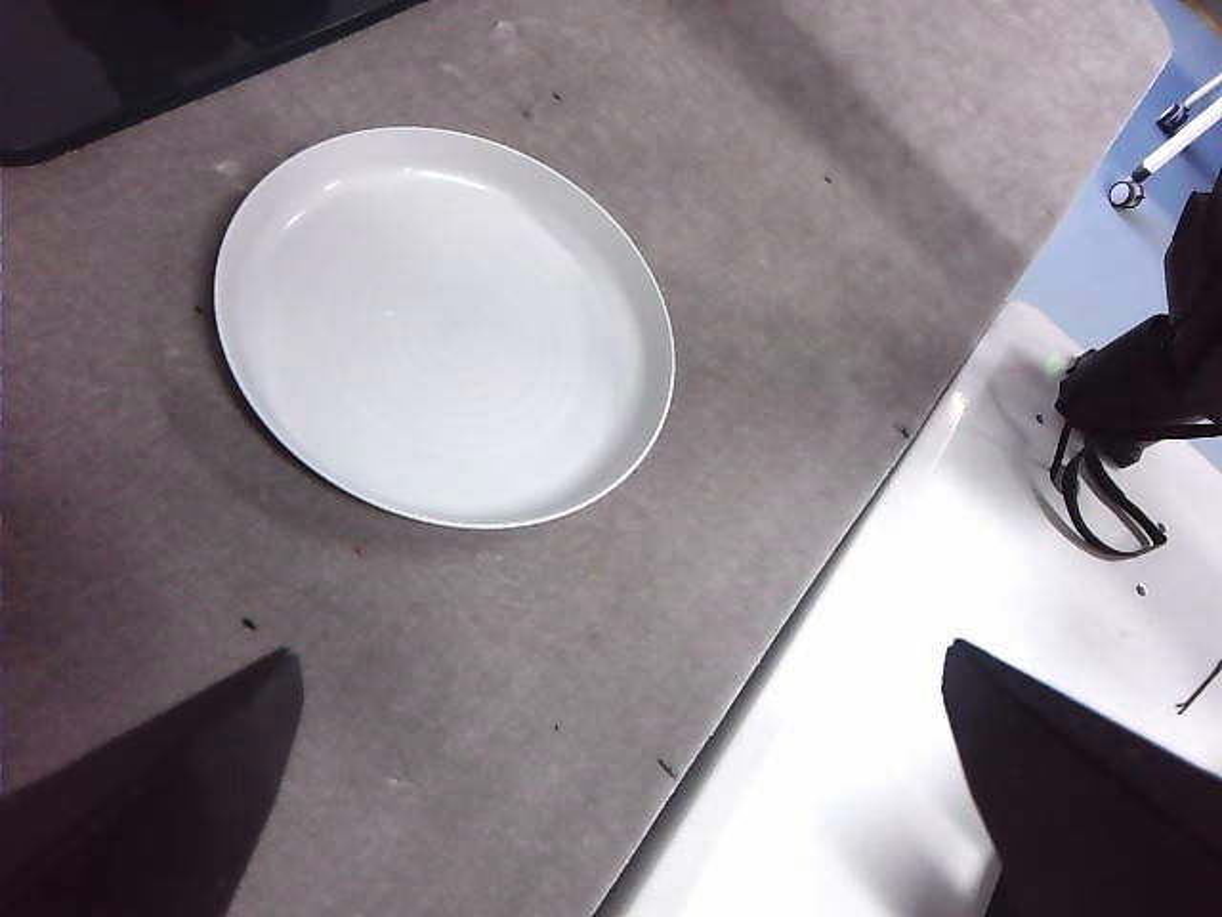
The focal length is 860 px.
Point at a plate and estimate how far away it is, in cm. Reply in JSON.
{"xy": [443, 325], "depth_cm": 36.5}
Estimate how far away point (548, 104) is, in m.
0.446
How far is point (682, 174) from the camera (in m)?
0.465
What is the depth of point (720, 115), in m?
0.497
